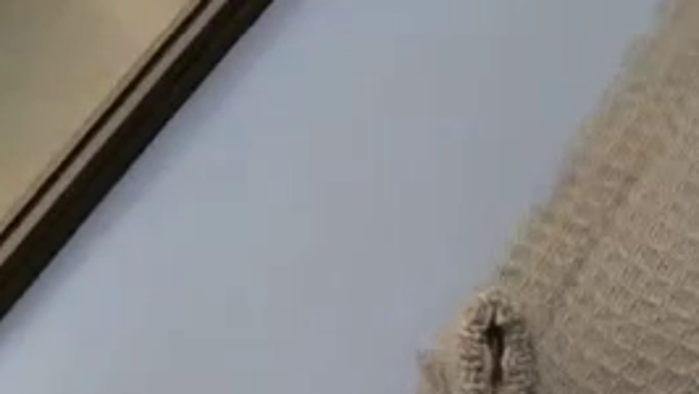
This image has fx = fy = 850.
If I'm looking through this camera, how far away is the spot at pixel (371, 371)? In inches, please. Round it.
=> About 11 in.
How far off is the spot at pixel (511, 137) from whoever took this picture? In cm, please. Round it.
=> About 30 cm.
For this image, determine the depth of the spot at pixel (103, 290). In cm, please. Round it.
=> About 34 cm.
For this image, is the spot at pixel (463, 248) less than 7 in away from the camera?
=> No.
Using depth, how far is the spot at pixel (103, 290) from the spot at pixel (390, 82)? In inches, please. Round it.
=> About 5 in.
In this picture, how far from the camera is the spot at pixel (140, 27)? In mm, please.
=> About 1874 mm.
